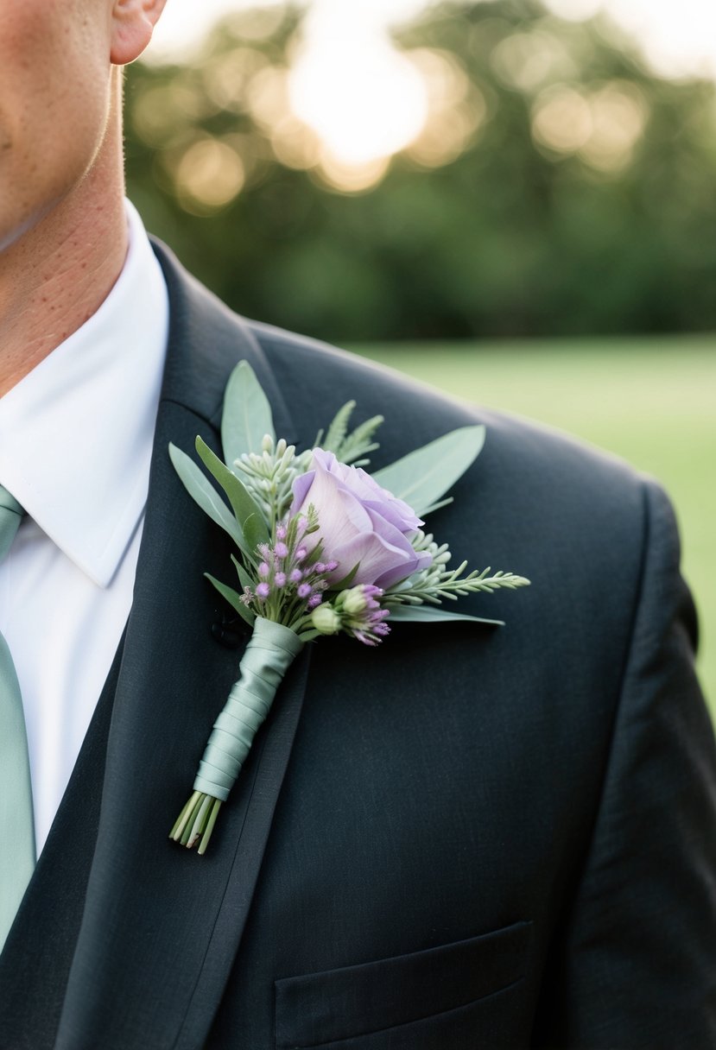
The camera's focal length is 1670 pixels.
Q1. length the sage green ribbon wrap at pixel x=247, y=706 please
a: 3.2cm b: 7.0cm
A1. b

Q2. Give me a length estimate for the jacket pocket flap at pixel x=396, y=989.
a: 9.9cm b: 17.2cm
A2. a

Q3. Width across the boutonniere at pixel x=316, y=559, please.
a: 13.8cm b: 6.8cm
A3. a

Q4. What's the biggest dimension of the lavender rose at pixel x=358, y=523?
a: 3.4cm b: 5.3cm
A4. b

